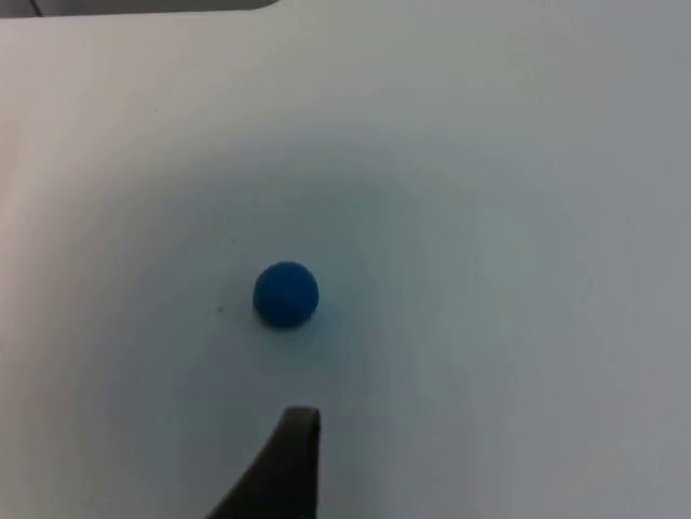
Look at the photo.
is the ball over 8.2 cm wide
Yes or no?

No.

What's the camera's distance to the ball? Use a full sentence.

The photo places the ball at a depth of 43.3 cm.

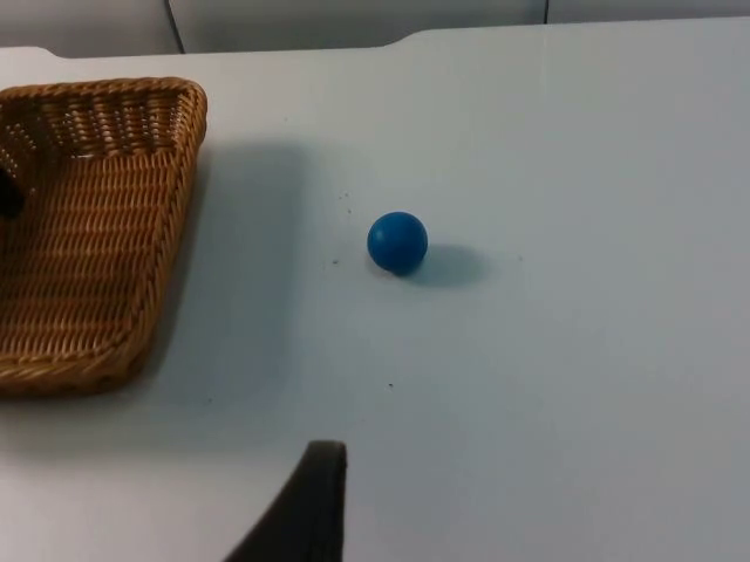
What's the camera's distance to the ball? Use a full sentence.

The photo places the ball at a depth of 50.5 cm.

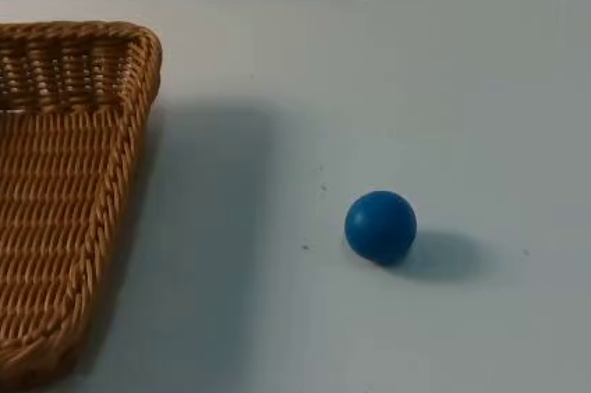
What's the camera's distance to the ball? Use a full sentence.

The photo places the ball at a depth of 50.5 cm.

